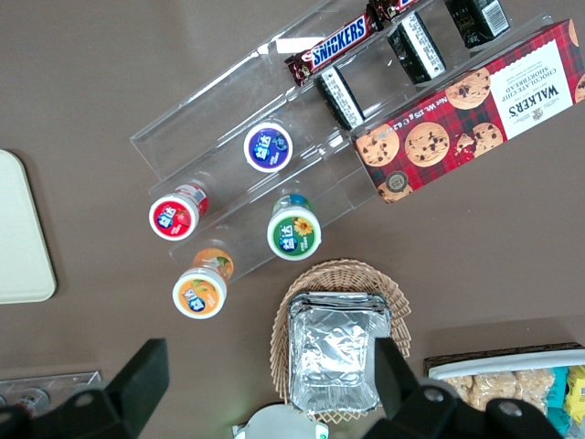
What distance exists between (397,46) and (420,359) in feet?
1.811

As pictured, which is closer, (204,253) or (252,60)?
(204,253)

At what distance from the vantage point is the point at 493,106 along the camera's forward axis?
1.213 feet

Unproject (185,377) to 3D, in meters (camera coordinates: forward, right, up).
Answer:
(0.679, -0.211, -0.299)

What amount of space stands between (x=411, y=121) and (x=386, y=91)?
0.603 ft

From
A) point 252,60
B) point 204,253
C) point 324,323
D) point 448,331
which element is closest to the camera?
point 204,253

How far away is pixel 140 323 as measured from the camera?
25.41 inches

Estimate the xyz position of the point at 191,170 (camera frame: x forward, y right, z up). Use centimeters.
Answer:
(56.0, -16.5, 7.1)

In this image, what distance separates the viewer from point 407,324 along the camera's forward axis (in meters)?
0.658

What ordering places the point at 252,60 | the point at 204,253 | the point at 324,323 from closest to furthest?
the point at 204,253 → the point at 252,60 → the point at 324,323

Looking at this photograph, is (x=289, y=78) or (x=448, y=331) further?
(x=448, y=331)

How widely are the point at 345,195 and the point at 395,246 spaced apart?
133mm

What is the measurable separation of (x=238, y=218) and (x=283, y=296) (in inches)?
6.49

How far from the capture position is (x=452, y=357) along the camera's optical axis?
2.212ft

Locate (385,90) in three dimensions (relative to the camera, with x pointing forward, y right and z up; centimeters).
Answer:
(53.7, 12.9, 18.7)

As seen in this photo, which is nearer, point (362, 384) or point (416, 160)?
point (416, 160)

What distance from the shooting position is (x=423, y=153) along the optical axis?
383 mm

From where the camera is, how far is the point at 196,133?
548 mm

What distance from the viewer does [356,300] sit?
0.580 m

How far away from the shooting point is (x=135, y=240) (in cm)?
59.8

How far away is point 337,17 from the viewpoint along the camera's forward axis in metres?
0.506

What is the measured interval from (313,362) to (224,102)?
0.429 meters

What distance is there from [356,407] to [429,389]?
577 millimetres
